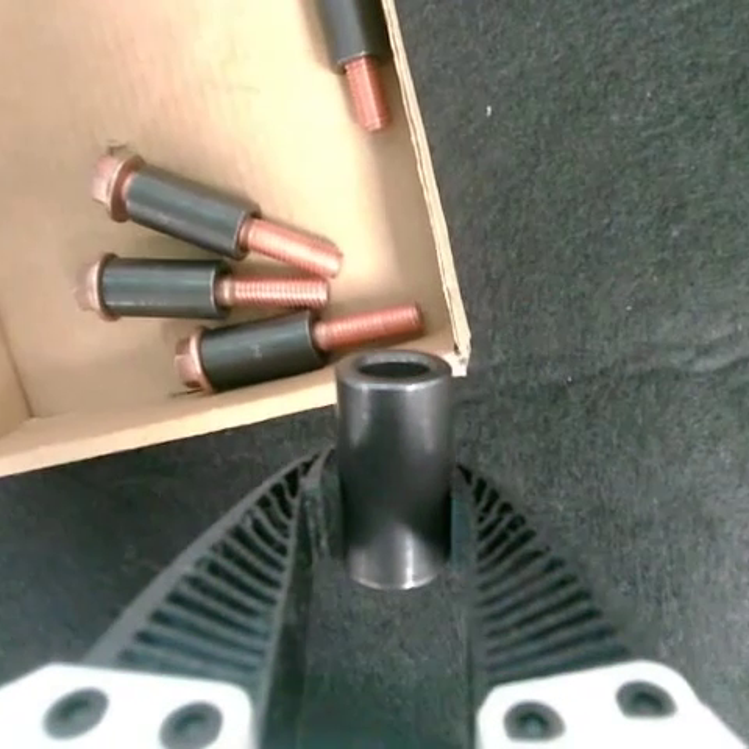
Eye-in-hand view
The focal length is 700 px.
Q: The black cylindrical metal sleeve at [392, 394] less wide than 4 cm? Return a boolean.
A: True
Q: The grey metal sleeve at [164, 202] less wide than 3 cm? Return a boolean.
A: True
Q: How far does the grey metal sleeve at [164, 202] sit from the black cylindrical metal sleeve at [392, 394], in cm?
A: Around 12 cm
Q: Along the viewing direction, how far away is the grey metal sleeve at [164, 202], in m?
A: Around 0.20 m
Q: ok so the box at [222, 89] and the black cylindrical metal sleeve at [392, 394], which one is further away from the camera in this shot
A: The box
